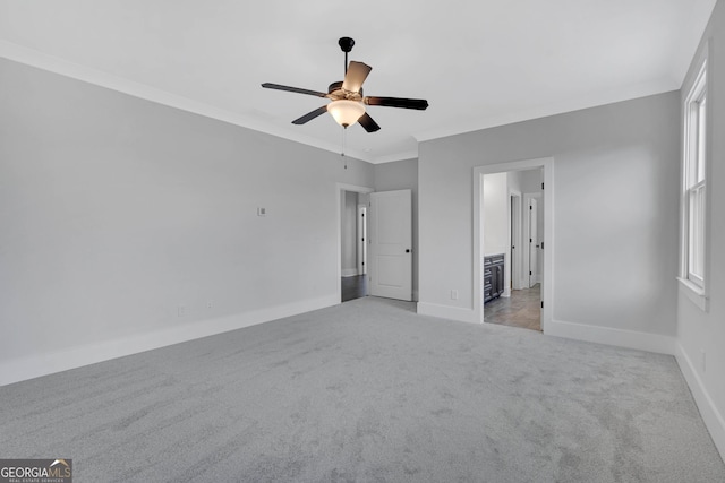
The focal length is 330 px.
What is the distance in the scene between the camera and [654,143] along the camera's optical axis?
3.28 metres

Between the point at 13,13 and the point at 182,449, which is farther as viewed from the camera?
the point at 13,13

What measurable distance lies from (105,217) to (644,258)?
531 centimetres

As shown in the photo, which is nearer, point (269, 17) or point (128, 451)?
point (128, 451)

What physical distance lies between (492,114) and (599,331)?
2800 mm

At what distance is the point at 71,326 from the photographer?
9.62ft

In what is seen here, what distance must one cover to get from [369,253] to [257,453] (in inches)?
191

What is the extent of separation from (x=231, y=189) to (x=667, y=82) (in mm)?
4774

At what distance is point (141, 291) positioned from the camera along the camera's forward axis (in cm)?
335

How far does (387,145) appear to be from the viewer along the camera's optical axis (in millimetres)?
5508

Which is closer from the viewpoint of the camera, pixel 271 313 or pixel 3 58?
pixel 3 58

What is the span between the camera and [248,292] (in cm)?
432

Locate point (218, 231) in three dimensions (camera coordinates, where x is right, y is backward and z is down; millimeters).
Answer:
(-1755, -4004, -124)

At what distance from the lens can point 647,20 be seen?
7.66 feet

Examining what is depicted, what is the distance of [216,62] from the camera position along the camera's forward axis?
9.55 ft

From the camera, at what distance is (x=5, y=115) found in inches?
104

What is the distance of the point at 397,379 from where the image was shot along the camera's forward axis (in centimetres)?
268

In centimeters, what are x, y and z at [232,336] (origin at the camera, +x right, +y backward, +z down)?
(-152, -386, 111)

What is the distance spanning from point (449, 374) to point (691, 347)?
6.22 ft

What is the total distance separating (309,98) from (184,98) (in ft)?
4.55

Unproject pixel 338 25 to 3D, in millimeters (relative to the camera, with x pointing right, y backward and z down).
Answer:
(-175, -2369, -1555)

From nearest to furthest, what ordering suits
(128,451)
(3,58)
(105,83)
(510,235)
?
(128,451) < (3,58) < (105,83) < (510,235)

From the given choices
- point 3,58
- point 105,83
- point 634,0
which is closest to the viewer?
point 634,0
